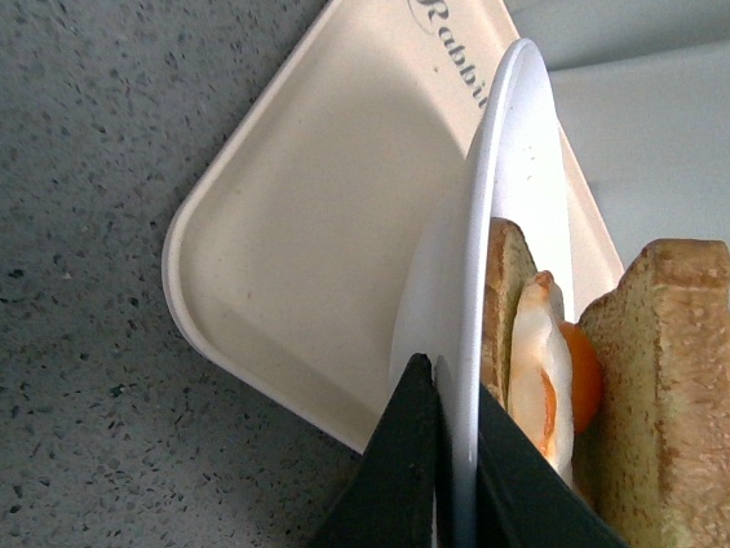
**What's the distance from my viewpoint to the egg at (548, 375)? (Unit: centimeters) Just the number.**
12.6

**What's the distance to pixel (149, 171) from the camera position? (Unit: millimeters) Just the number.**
150

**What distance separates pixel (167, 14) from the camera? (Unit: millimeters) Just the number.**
160

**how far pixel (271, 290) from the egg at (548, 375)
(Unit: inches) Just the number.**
3.7

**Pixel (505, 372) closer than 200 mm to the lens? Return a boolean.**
true

